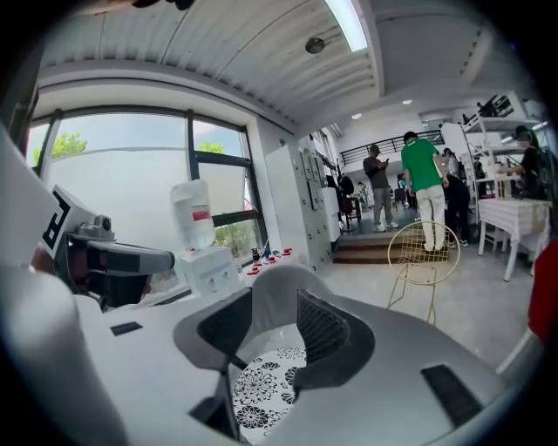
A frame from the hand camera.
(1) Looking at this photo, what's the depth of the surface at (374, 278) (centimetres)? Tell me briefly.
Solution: It's 136 centimeters away.
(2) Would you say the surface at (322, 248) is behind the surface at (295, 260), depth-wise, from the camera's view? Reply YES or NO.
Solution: YES
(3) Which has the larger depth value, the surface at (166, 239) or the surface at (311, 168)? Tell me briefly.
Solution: My answer is the surface at (311, 168).
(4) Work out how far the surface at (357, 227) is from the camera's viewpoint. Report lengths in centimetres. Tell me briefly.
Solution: 290 centimeters or so.
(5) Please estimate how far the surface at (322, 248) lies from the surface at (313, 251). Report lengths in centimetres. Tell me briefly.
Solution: Looks like 30 centimeters.
